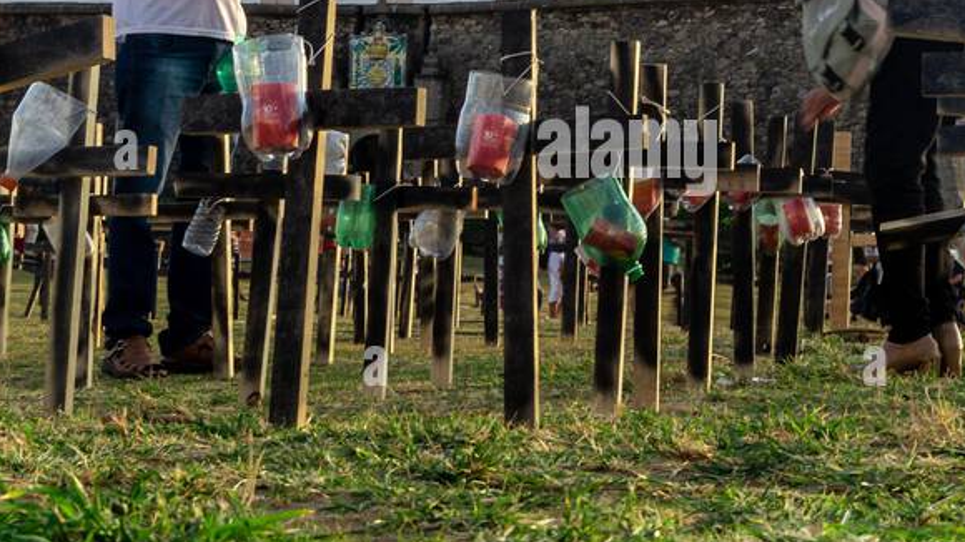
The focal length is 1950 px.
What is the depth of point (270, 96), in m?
5.50
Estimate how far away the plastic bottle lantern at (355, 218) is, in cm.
730.1
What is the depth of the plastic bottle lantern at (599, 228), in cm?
610.5
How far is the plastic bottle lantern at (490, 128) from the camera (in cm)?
568.4
